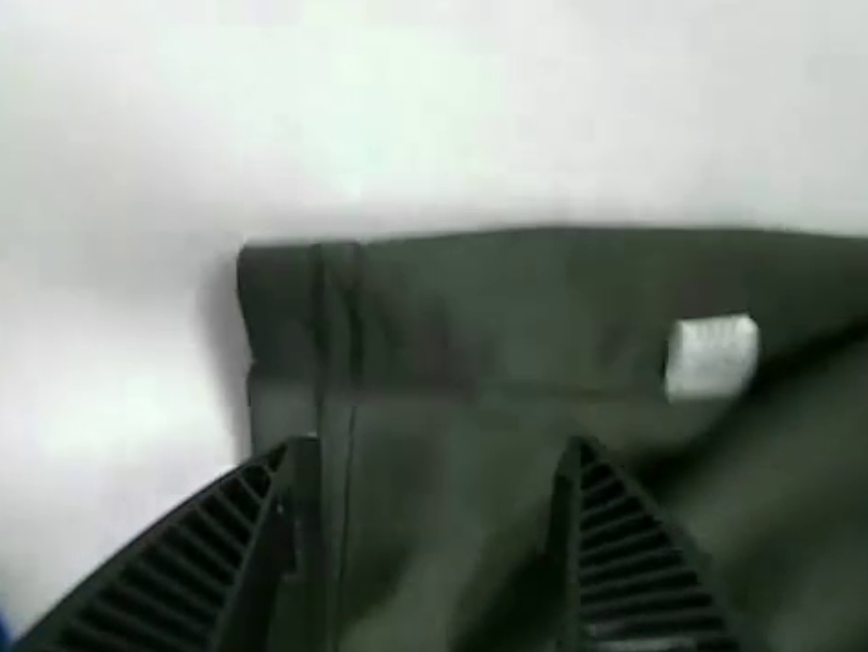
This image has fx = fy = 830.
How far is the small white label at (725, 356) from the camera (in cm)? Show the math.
True size ≈ 1.5 cm
Edge pixels: (669, 359), (757, 355)
Size in pixels = √((757 - 669)² + (359 - 355)²) = 88 px
Depth = focal length · true size / size in pixels = 830 · 1.5 / 88 = 14.1 cm
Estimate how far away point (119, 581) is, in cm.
9.7
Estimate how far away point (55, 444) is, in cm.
15.5
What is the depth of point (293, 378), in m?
0.15
